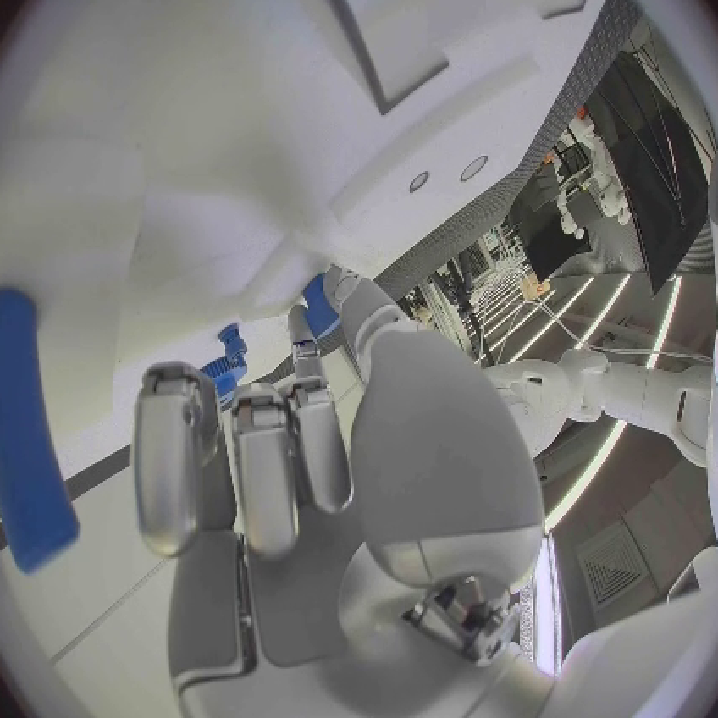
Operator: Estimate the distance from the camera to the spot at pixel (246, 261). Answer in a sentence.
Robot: It's roughly 0.092 meters from the lens.
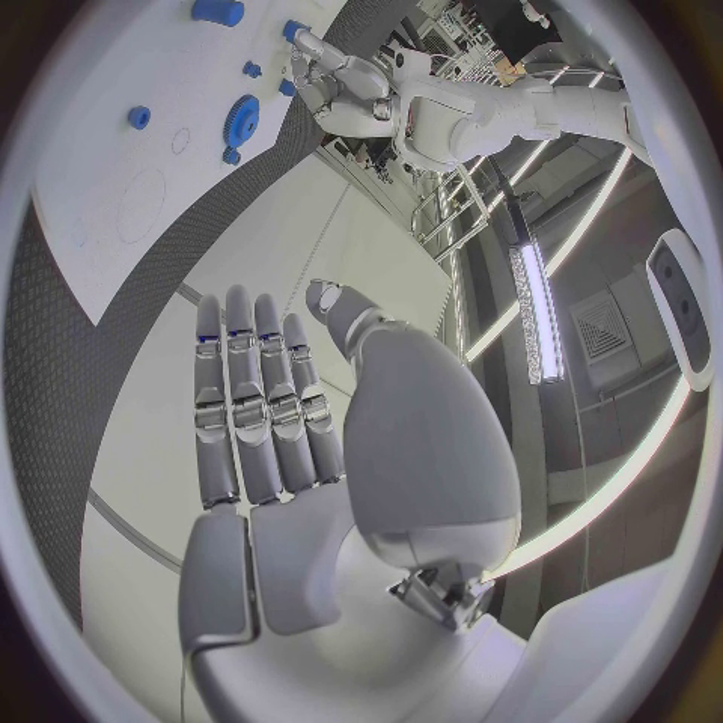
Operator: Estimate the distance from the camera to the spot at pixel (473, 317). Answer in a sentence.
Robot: It's roughly 2.461 meters from the lens.
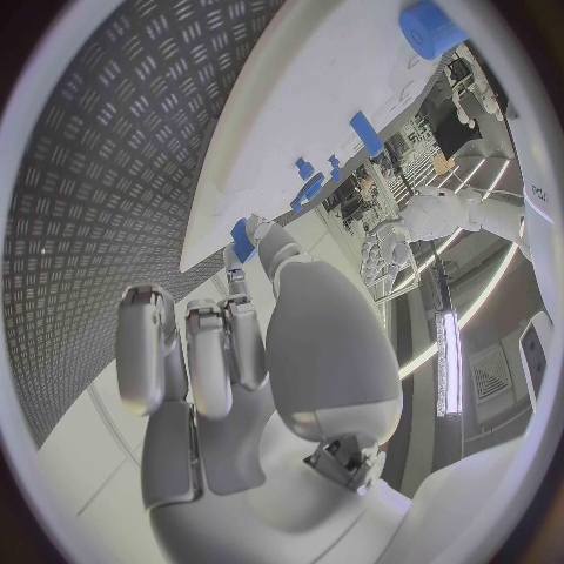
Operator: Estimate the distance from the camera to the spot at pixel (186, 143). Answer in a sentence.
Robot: It's roughly 0.062 meters from the lens.
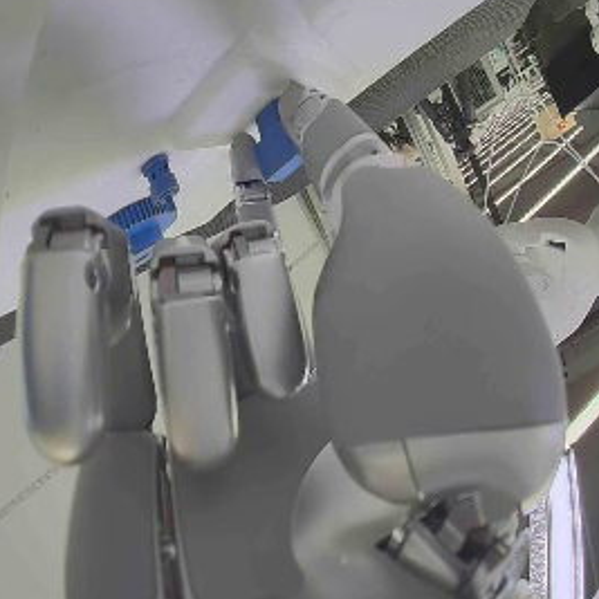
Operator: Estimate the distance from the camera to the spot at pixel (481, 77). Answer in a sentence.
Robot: It's roughly 1.851 meters from the lens.
